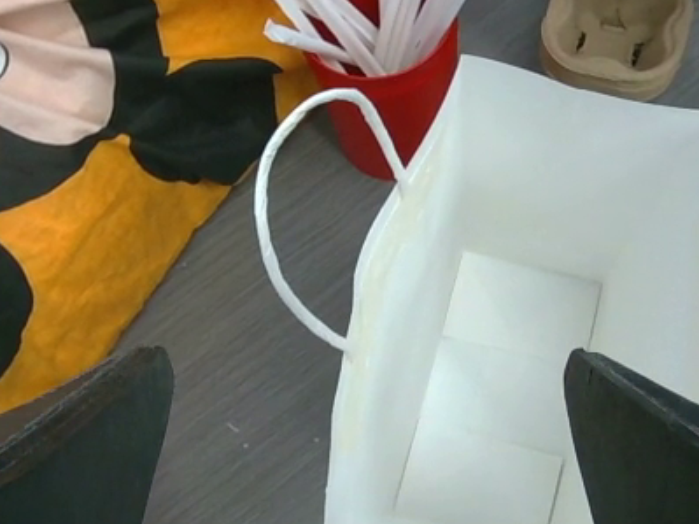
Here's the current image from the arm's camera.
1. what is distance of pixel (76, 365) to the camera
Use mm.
537 mm
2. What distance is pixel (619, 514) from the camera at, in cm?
11.4 cm
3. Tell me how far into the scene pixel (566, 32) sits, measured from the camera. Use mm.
533 mm
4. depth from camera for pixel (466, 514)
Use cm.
49.0 cm
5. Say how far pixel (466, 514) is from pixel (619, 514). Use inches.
15.9 in
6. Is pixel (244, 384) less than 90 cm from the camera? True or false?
true
